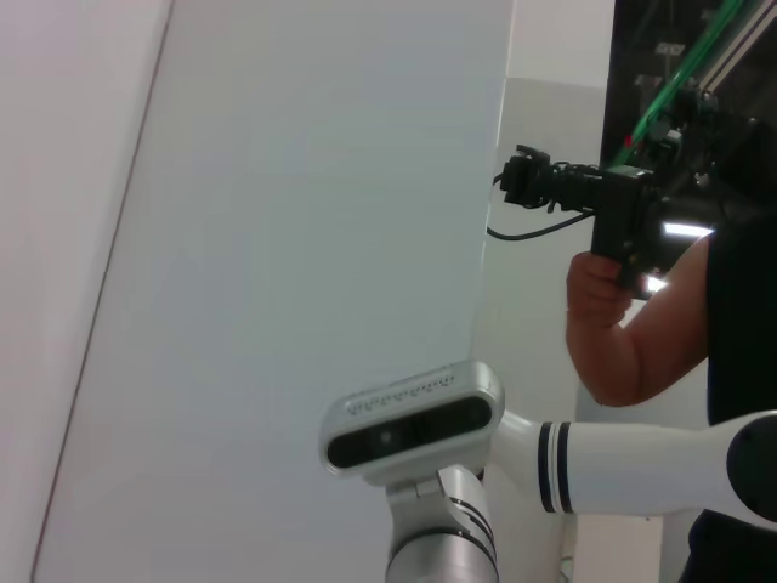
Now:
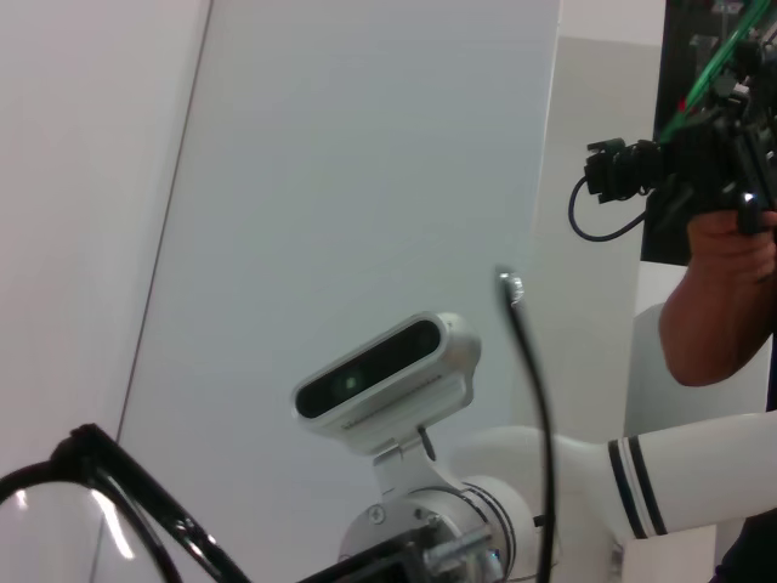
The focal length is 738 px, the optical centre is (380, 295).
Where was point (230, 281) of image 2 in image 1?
[174, 322]
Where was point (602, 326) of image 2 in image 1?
[551, 359]
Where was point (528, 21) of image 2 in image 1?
[475, 69]
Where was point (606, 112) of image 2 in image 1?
[553, 150]
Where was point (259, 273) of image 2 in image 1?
[205, 315]
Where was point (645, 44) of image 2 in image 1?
[590, 86]
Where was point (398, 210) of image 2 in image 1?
[347, 253]
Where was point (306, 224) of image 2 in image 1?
[254, 265]
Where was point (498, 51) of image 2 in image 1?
[445, 98]
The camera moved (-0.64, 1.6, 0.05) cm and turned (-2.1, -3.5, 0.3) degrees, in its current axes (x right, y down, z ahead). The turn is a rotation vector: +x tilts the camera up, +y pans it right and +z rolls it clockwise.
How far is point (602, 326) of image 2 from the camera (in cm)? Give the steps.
Same point in image 1: (551, 359)
Lens distortion: small
With the camera's turn undone = (551, 359) rotated by (2.1, 3.5, -0.3) degrees = (599, 332)
Parallax in y = 332 - 326 = 6 px, too small to triangulate
Estimated depth ~ 192.7 cm
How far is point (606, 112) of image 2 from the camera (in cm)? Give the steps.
Same point in image 1: (553, 150)
Lens distortion: small
With the camera's turn undone = (553, 150) rotated by (2.1, 3.5, -0.3) degrees = (602, 118)
Parallax in y = 118 - 112 = 6 px, too small to triangulate
Estimated depth ~ 198.6 cm
